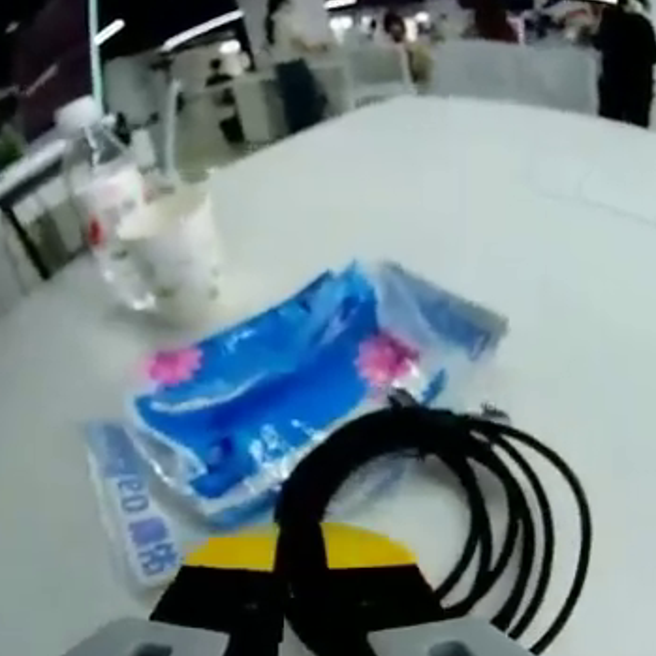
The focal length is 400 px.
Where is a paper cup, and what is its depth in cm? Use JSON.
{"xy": [170, 235], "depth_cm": 22.5}
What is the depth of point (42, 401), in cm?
26.2
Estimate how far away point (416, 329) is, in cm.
19.9
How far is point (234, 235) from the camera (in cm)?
38.5
